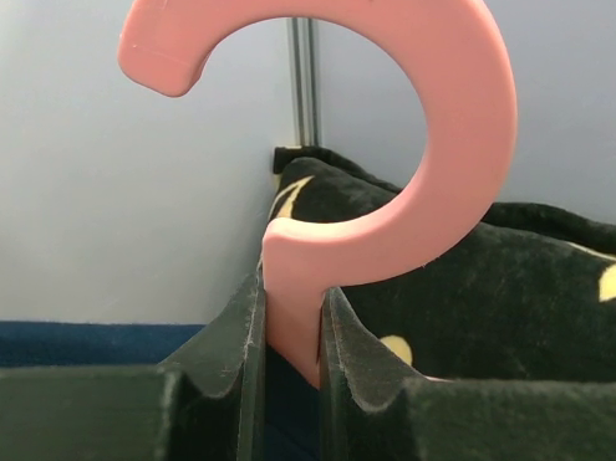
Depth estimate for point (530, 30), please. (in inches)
19.9 in.
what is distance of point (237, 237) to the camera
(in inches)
27.8 in.
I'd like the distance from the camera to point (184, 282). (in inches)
25.6 in.
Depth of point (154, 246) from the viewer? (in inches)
23.5 in.
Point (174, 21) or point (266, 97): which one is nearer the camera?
Point (174, 21).
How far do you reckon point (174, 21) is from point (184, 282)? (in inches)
23.4 in.
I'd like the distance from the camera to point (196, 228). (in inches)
25.2 in.
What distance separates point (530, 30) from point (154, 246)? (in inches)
19.2 in.
